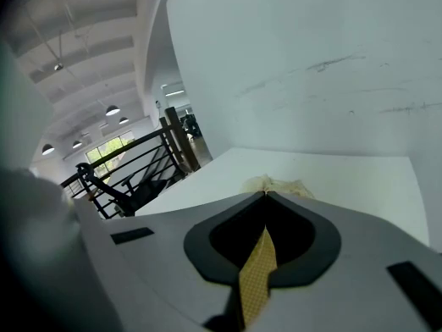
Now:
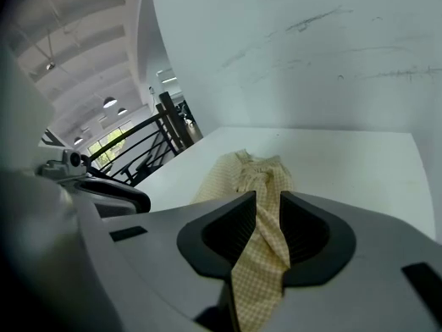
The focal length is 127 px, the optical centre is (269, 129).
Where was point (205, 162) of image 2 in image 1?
[224, 183]
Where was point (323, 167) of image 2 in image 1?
[338, 189]
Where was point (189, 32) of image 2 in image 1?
[206, 56]
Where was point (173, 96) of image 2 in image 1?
[177, 109]
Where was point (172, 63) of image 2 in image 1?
[185, 81]
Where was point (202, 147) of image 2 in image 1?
[217, 167]
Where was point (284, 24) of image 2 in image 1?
[305, 63]
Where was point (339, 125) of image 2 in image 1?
[349, 151]
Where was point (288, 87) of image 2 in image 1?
[305, 118]
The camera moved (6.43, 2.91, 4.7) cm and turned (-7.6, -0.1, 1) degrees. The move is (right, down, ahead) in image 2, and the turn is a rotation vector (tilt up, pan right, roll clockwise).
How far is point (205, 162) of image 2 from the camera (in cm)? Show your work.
Match in image 1: (224, 183)
Lens distortion: too large to triangulate
Depth by eye ≈ 41.9 cm
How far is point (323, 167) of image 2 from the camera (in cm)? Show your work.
Match in image 1: (338, 189)
Lens distortion: too large to triangulate
Depth by eye ≈ 24.5 cm
